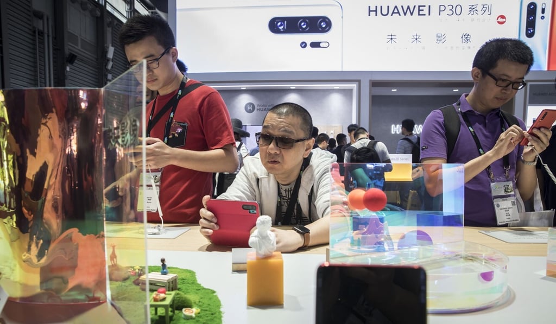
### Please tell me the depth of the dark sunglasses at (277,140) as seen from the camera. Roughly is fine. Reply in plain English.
Depth: 1.2 m.

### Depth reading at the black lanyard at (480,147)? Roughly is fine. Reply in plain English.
1.3 m, roughly.

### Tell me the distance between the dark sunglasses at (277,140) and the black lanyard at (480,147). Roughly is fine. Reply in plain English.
Best guess: 0.7 m.

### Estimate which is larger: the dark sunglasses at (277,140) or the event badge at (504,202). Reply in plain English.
It's the dark sunglasses.

